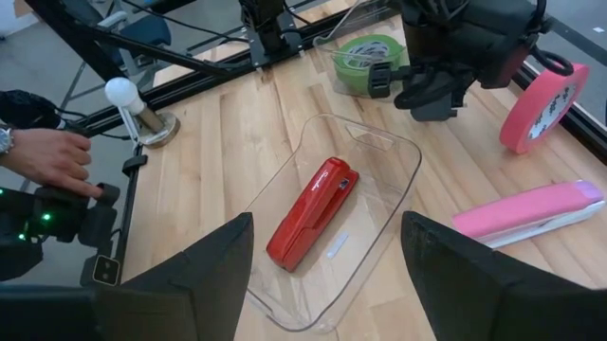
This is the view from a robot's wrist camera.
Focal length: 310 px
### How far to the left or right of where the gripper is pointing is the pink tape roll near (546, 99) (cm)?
Right 26.9 cm.

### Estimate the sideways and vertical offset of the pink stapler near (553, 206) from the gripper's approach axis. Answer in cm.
Right 25.7 cm, down 9.2 cm.

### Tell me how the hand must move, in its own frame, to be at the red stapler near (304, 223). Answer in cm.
Left 0.5 cm, down 15.2 cm, forward 26.5 cm.

